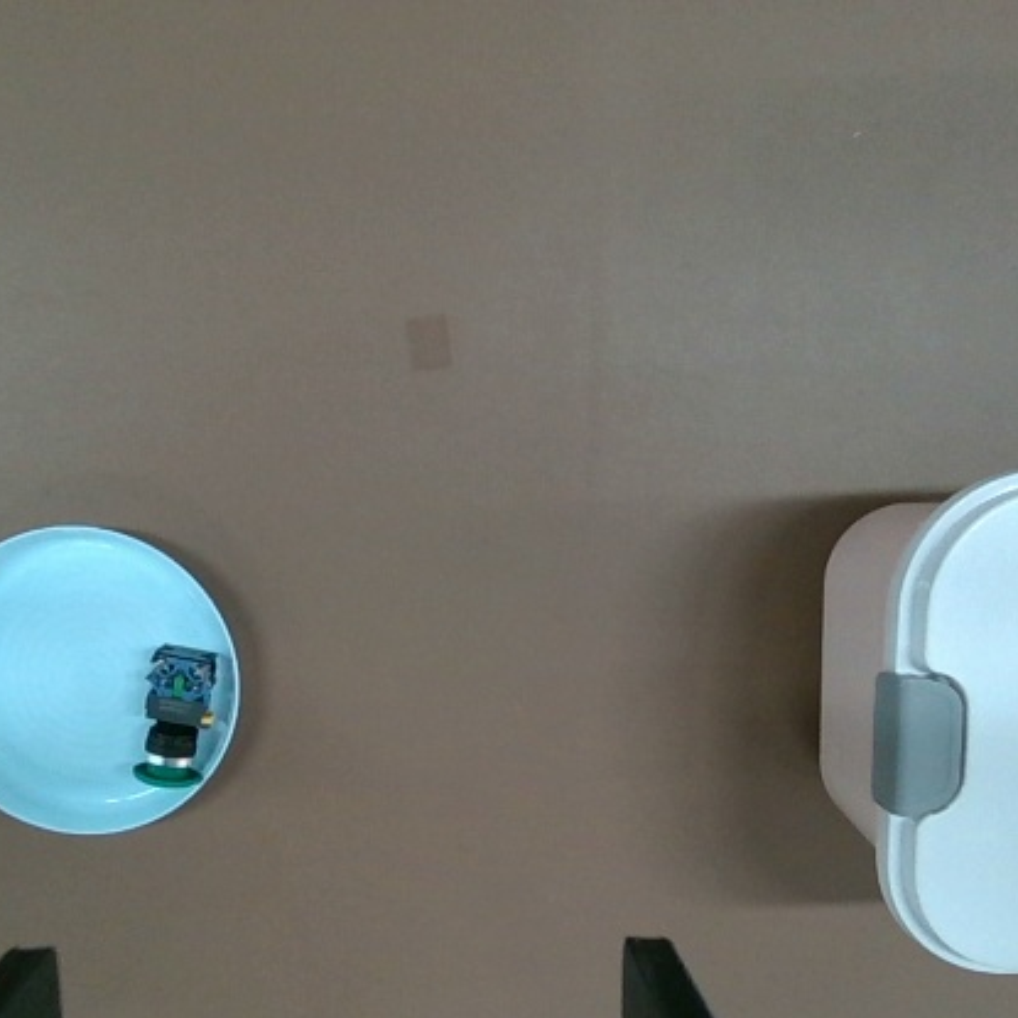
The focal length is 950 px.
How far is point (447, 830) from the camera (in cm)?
58.8
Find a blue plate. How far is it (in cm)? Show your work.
Location: (20, 690)
Edges: (25, 819), (136, 541)
Size in the image = √((136 - 25)² + (819 - 541)²) = 299 px
True size ≈ 18.0 cm
Depth = focal length · true size / size in the image = 950 · 18.0 / 299 = 57.2 cm
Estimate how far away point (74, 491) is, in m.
0.55
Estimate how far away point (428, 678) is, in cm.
57.3
